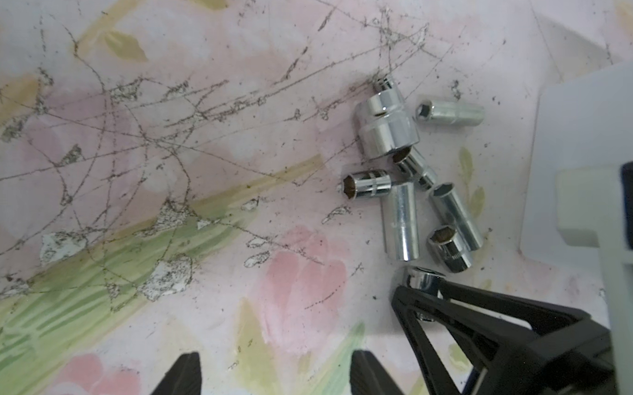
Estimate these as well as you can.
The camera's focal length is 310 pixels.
From the viewpoint of this photo, the point at x=410, y=283 is 213 millimeters away.
From the viewpoint of this photo, the point at x=526, y=42 is 275 millimeters away.
From the viewpoint of this photo, the point at x=449, y=351 is 251 millimeters away.
